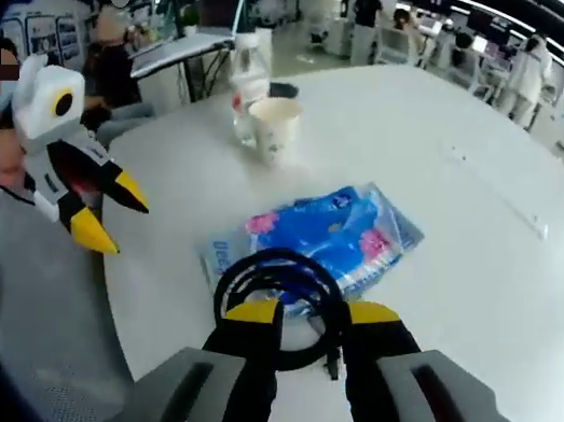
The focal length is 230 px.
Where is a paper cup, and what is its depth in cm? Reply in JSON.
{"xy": [277, 122], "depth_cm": 26.4}
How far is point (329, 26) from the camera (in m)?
3.27
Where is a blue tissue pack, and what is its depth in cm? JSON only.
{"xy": [349, 229], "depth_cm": 20.9}
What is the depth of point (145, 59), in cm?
39.4
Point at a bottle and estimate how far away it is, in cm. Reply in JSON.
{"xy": [248, 72], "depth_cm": 27.4}
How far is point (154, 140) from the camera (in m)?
0.38
